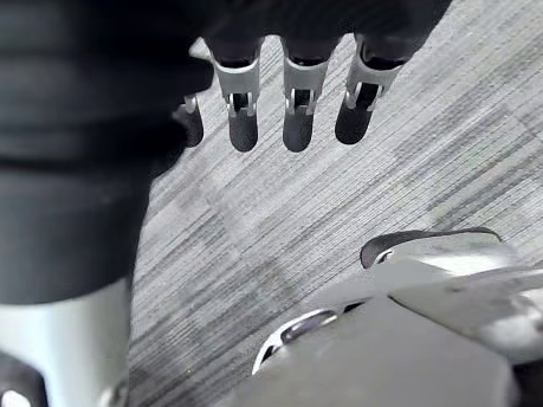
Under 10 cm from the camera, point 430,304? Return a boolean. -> false
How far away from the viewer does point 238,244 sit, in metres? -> 0.967 m
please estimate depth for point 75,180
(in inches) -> 2.0 in
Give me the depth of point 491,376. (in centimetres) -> 13.8 cm
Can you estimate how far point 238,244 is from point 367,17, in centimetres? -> 90.6 cm
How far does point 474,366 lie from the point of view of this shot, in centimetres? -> 14.4 cm
